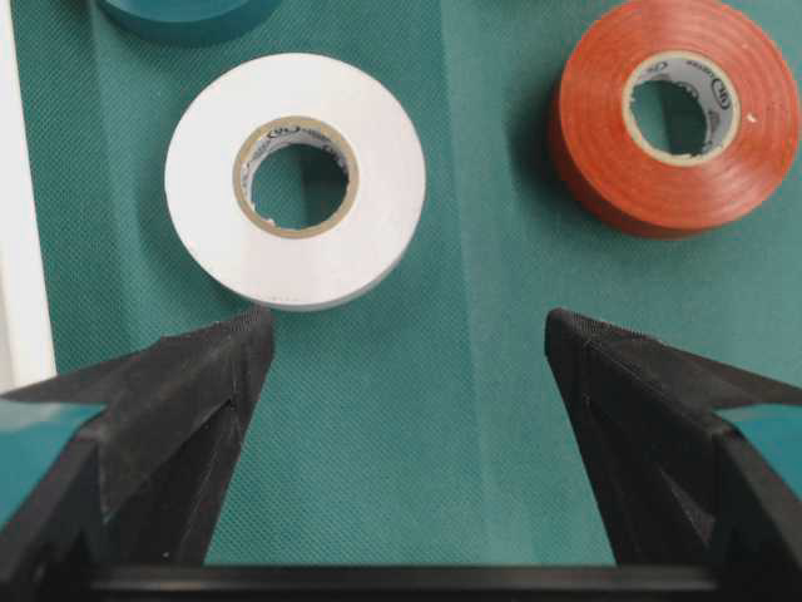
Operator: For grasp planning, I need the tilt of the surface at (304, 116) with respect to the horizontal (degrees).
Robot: 6
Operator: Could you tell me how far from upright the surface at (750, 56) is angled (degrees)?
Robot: 87
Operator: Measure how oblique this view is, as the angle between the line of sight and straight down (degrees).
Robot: 8
